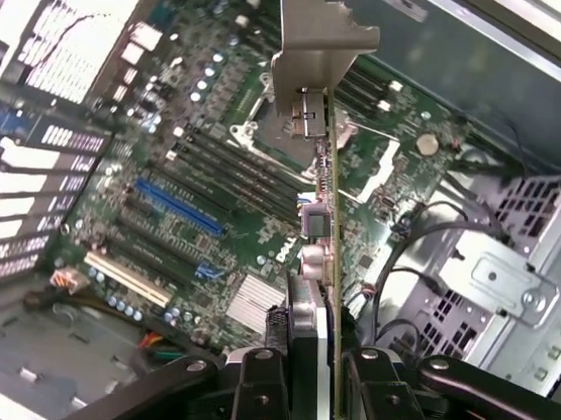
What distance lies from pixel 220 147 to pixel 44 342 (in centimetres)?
21.0

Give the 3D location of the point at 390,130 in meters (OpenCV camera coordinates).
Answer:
(0.102, -0.074, 0.366)

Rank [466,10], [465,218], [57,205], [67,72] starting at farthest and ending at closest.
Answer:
[465,218], [57,205], [67,72], [466,10]

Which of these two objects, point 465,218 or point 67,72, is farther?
point 465,218

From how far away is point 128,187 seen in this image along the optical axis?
0.38m

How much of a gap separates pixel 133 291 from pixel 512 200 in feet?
1.19

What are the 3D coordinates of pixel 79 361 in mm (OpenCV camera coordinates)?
(-151, 114, 302)

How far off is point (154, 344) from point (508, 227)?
12.81 inches

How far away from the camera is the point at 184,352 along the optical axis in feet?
1.17

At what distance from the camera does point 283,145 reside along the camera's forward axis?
36.8cm

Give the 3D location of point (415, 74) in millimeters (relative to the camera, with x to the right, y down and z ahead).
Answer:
(117, -118, 338)

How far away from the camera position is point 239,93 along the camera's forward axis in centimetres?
36.8

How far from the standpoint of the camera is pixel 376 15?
28.7 centimetres

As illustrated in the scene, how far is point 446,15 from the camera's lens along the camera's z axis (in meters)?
0.22

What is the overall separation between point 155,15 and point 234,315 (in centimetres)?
28.1

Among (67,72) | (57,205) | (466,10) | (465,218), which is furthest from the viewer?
(465,218)

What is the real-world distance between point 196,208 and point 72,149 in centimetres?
11.4

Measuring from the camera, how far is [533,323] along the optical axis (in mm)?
292

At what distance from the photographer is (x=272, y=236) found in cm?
37.4

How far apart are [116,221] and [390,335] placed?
0.922 feet

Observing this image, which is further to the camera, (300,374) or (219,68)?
(219,68)

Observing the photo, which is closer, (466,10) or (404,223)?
(466,10)

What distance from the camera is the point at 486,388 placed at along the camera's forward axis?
89mm
